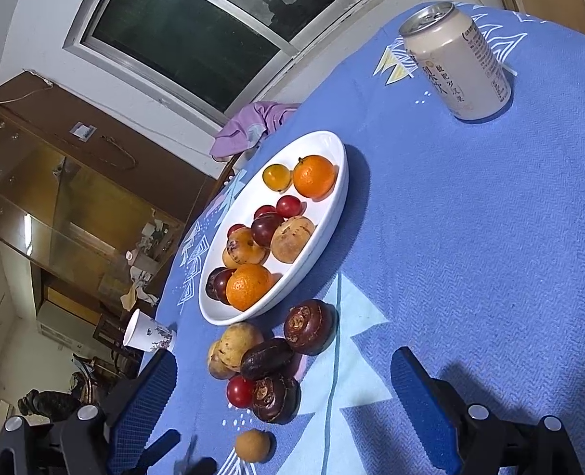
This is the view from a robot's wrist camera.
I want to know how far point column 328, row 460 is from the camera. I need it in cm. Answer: 14.8 centimetres.
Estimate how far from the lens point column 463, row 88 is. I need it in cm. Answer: Its depth is about 17.6 centimetres.
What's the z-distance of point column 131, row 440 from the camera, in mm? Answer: 63 millimetres, roughly.
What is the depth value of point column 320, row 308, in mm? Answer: It's roughly 213 millimetres from the lens.
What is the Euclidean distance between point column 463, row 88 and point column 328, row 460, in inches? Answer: Roughly 10.9 inches.
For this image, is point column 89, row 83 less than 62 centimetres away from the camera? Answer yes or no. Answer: no
